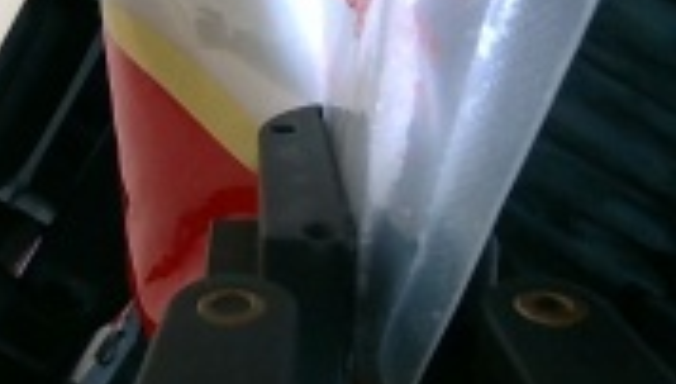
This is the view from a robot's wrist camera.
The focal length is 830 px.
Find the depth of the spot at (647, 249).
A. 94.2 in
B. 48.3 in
A.
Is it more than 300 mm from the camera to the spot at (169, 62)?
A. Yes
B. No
B.
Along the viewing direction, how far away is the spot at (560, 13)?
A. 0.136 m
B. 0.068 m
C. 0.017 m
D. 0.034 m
B.
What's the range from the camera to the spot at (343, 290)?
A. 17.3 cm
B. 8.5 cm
B.
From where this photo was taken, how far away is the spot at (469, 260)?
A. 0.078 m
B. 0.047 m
A.
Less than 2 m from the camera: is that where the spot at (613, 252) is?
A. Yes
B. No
B.
